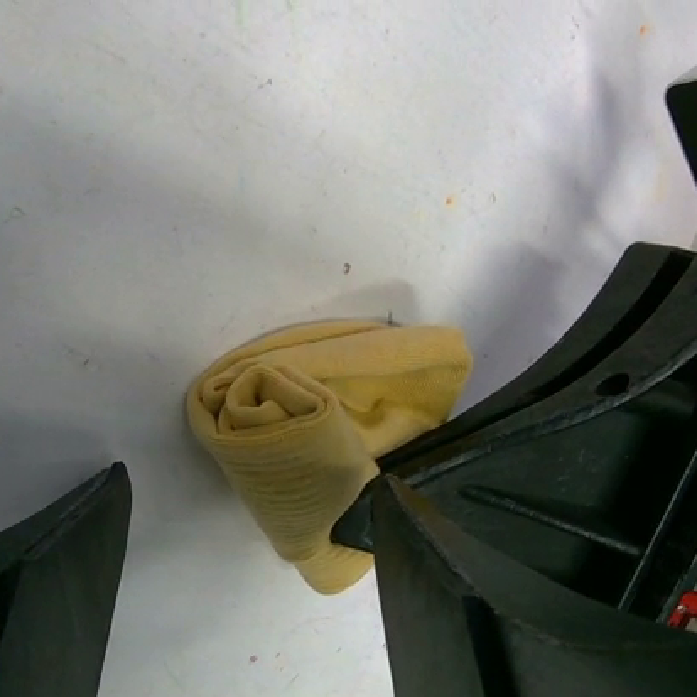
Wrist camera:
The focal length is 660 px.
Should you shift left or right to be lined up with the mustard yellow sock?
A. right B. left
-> A.
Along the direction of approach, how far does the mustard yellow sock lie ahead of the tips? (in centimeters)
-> 1.6 centimeters
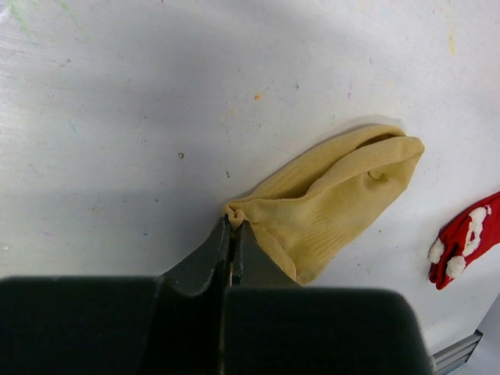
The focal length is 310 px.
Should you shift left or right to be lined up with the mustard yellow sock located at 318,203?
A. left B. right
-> B.
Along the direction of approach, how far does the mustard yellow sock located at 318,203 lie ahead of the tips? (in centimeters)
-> 2.0 centimeters
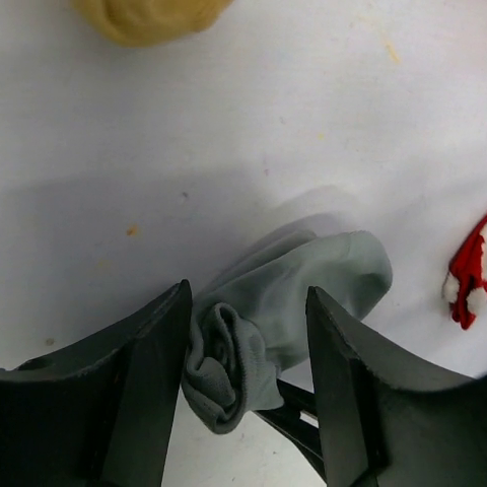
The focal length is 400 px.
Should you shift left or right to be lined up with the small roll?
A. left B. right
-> A.
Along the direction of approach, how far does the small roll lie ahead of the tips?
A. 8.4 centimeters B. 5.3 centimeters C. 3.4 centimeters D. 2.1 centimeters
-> D.
